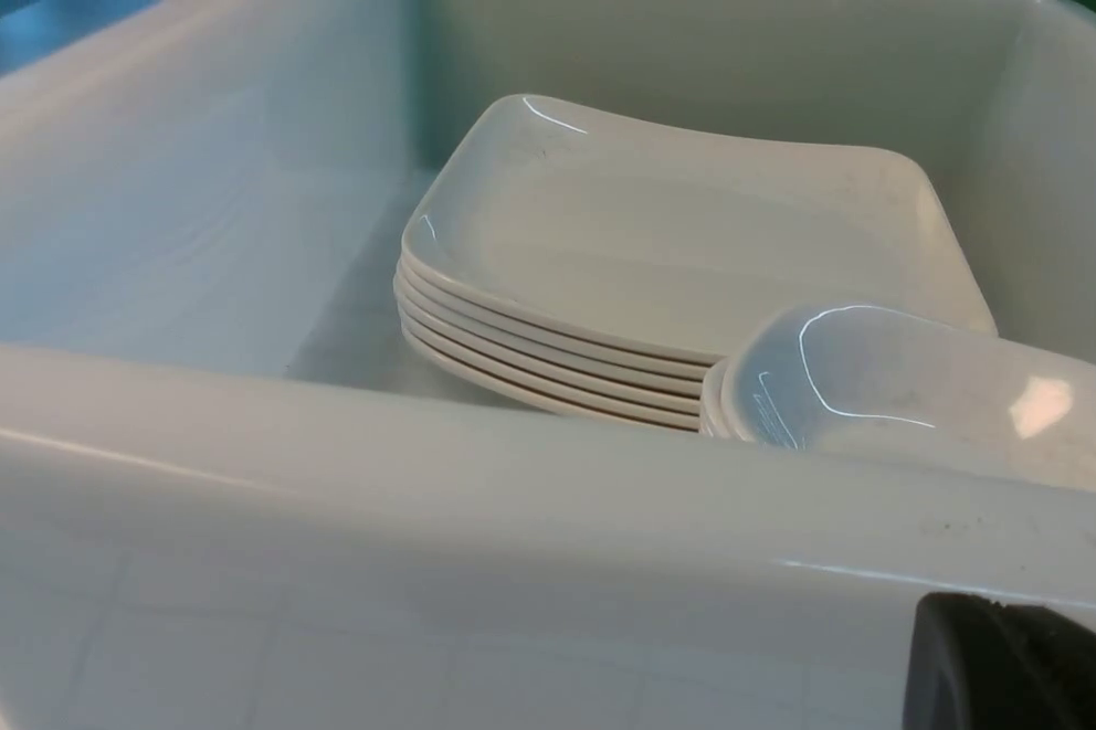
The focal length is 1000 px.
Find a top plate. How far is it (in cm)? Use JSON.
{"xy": [639, 233], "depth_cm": 46.7}
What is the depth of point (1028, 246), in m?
0.502
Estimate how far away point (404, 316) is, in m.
0.374
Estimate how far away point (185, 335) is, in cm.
31.9
